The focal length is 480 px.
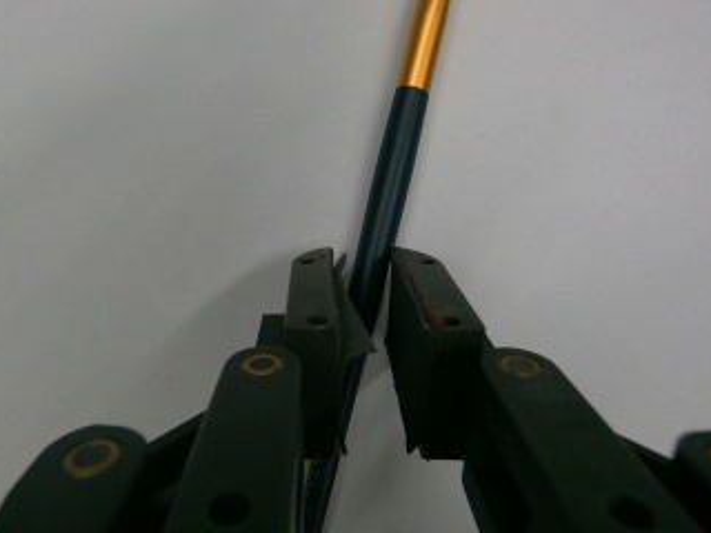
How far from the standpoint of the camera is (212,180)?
10.9cm

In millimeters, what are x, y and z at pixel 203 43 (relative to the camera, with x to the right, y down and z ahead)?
(-35, -52, 109)

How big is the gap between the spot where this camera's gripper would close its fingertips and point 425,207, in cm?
2.7

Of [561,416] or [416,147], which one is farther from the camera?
[416,147]

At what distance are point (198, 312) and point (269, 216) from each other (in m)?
0.027

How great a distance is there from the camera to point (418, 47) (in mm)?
111

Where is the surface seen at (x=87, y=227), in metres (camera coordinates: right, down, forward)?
(-0.061, -0.009, 0.105)

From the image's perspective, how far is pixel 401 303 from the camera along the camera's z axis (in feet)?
0.288

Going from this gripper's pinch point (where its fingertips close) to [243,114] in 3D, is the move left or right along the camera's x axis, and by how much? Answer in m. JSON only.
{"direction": "left", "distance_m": 0.026}

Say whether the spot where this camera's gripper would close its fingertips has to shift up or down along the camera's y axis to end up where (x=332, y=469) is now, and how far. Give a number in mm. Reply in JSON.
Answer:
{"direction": "down", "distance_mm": 38}

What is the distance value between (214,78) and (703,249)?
0.405 feet

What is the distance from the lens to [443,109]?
116 mm

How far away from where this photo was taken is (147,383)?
0.106 metres

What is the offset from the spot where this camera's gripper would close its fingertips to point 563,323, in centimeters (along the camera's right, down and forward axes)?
(4.9, 0.6, 0.4)

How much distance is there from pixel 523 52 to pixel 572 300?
60 millimetres

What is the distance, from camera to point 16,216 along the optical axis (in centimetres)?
10.3

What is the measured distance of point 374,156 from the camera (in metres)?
0.114

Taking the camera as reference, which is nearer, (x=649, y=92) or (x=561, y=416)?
(x=561, y=416)

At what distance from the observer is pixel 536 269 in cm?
11.8

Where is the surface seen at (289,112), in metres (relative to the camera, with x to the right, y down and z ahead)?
(-0.015, -0.036, 0.111)

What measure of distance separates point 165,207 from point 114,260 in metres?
0.017

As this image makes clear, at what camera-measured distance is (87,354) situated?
0.105m

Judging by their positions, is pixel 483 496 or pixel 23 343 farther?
pixel 23 343
